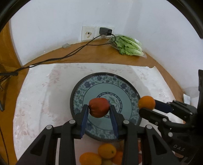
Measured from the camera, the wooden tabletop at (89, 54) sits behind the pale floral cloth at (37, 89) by 151mm.
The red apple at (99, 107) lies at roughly 104mm from the camera.
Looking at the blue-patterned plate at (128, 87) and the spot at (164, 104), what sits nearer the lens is the spot at (164, 104).
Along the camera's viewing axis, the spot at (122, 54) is 373mm out.
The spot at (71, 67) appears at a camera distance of 239mm.
